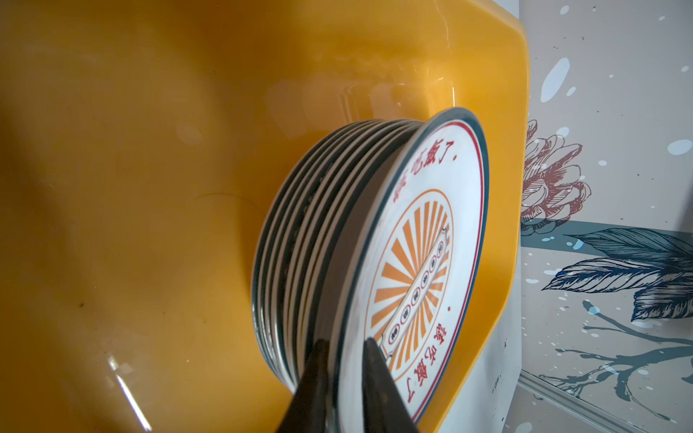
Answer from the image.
In camera coordinates, the sunburst plate at (x=419, y=263) has a depth of 14.5 cm.
Looking at the spot at (x=379, y=405) and the spot at (x=126, y=94), the camera sits closer to the spot at (x=379, y=405).
The z-distance from the camera to the spot at (x=504, y=334) is 60.6 cm.
In this image, the depth of the spot at (x=171, y=74) is roughly 10.1 cm.
Out of the spot at (x=68, y=163) and the spot at (x=178, y=350), the one further from the camera is the spot at (x=178, y=350).
The z-distance from the camera to the spot at (x=210, y=385) is 13.0 cm.
Going straight from the spot at (x=504, y=334) to the sunburst plate at (x=419, y=263) covers 63.6 cm.
A string stretched from the spot at (x=178, y=350) to the spot at (x=171, y=74) would measure 11.7 cm.
